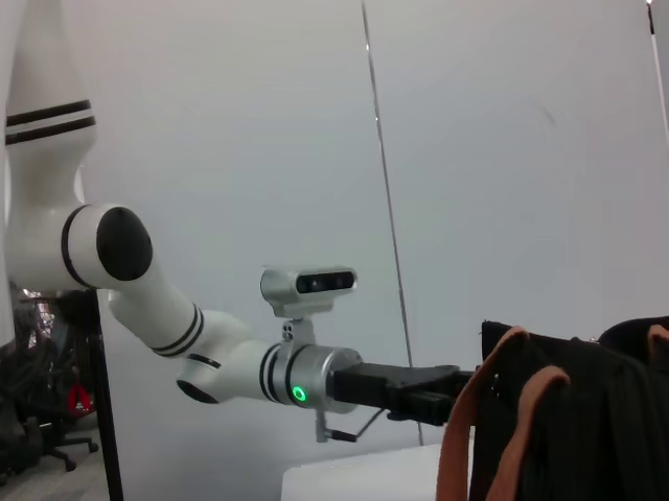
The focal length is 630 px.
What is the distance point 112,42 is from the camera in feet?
3.00

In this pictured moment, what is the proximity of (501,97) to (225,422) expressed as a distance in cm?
62.1

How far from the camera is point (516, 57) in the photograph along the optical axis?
946mm

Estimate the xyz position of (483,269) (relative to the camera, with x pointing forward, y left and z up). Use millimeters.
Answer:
(935, -209, -26)

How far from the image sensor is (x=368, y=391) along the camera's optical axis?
0.57m

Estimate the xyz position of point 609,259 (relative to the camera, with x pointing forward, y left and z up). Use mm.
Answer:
(946, -398, -11)

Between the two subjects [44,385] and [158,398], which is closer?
[158,398]

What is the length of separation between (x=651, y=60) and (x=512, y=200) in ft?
0.98

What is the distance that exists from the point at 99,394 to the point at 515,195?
0.66 m

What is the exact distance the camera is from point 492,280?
3.070ft

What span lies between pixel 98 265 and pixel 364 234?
450mm

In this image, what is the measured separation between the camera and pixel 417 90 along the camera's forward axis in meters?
0.94

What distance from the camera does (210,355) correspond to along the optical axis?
68.8 cm

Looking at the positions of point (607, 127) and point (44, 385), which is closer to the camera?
point (607, 127)

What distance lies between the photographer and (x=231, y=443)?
90.0 centimetres

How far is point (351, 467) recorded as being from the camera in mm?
883
